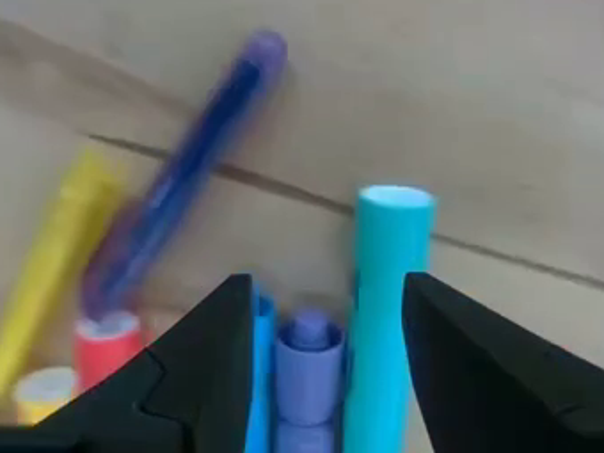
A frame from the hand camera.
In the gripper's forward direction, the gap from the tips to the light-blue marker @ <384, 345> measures 0.027 m.
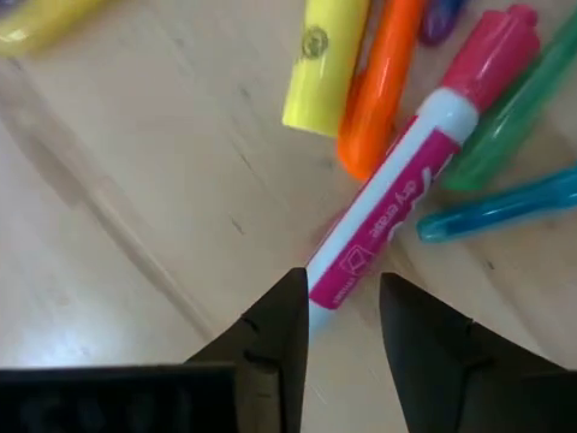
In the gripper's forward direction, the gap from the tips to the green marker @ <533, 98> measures 0.024 m.
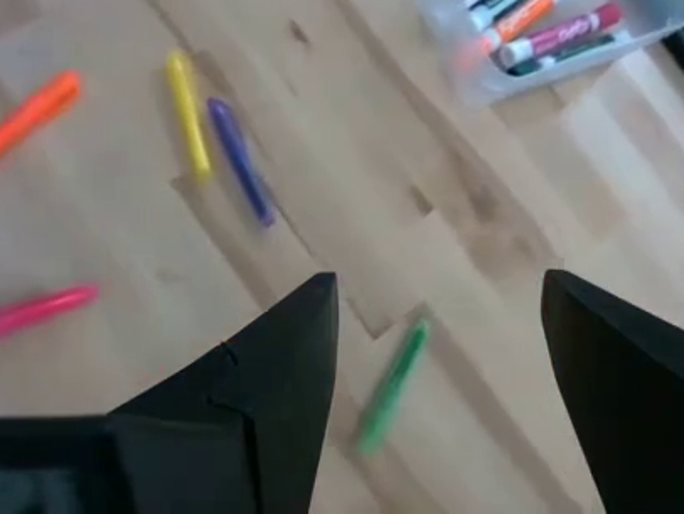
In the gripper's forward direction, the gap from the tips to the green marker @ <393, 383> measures 0.185 m.
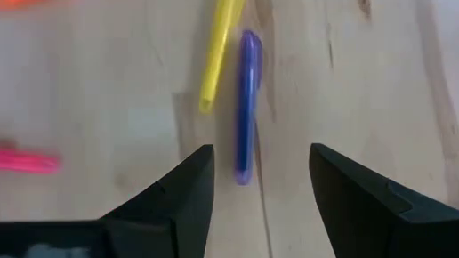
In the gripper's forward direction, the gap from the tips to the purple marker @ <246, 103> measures 0.062 m.
